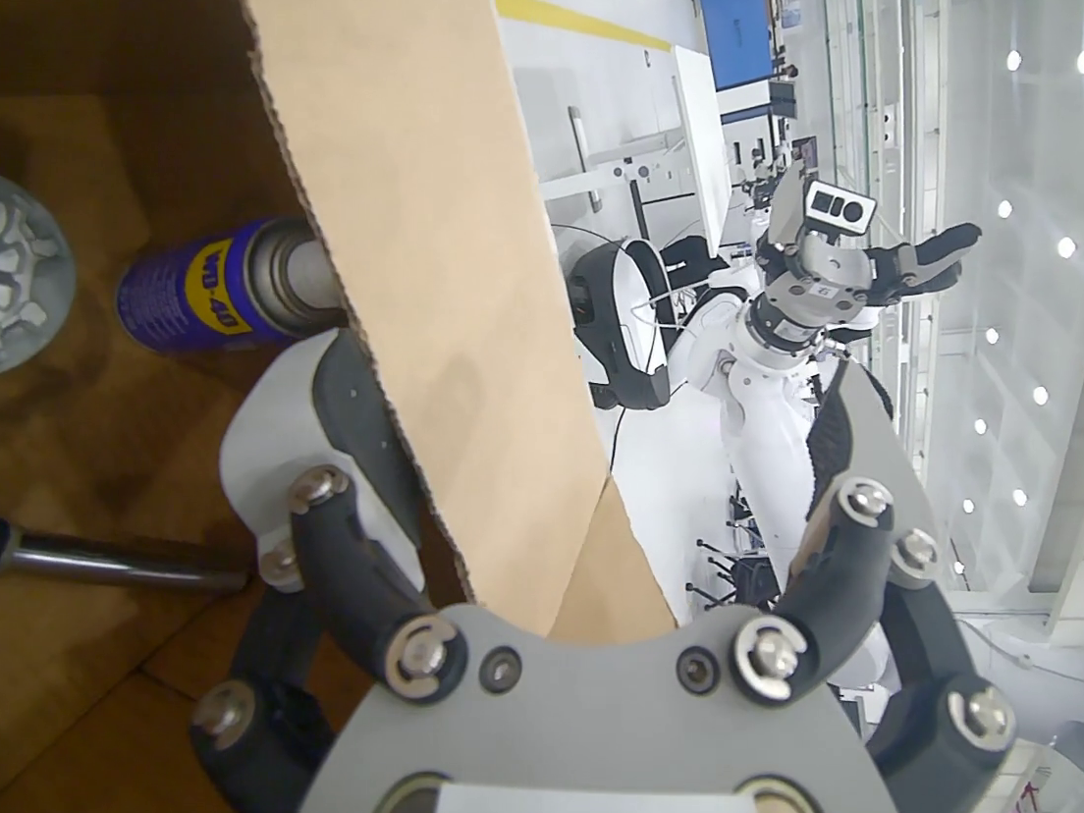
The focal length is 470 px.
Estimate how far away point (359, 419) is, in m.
0.093
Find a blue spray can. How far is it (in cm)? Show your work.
Position in the image: (207, 297)
Edges: (208, 239), (243, 347)
Apparent span = sqrt((243 - 208)**2 + (347 - 239)**2) = 114 px
Actual span ~ 4.0 cm
Distance from the camera = focal length * actual span / apparent span = 470 * 4.0 / 114 = 16.5 cm
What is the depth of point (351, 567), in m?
0.065
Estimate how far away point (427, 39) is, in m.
0.138
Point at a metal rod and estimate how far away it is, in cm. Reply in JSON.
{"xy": [111, 558], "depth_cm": 16.1}
